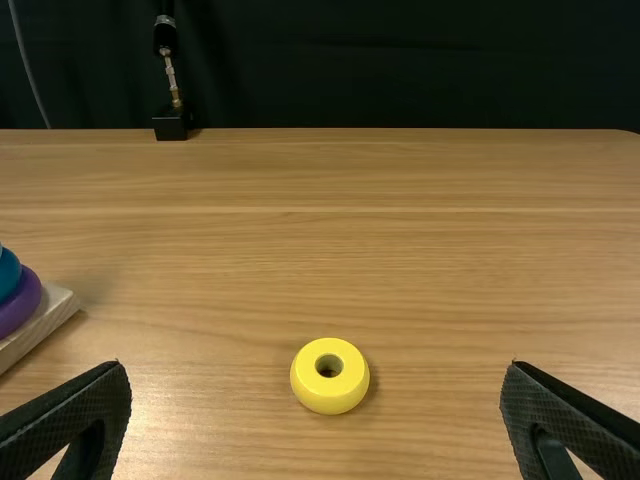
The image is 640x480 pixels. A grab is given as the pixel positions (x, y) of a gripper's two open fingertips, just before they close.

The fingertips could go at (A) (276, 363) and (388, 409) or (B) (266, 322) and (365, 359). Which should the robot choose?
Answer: A

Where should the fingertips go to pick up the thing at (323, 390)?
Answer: [[274, 380], [384, 385]]

